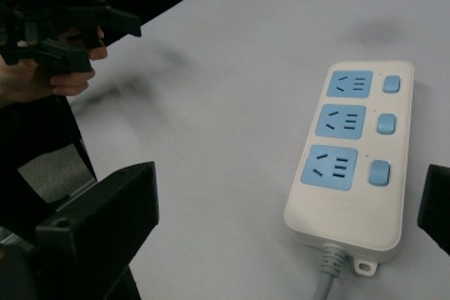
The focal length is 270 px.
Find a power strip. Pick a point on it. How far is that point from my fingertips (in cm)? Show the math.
Where the fingertips would meet: pixel (281, 165), depth ≈ 11.2 cm
Power strip: pixel (343, 213), depth ≈ 16.9 cm
Forward = object depth − fingertip depth = 16.9 − 11.2 = 5.7 cm
Right of the fingertips ≈ 4.3 cm
Down from the fingertips ≈ 3.3 cm
Distance = √(forward² + right² + down²) = √(5.7² + 4.3² + 3.3²) = 7.9 cm
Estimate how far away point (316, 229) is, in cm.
16.8
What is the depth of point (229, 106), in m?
0.309
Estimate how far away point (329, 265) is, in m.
0.162
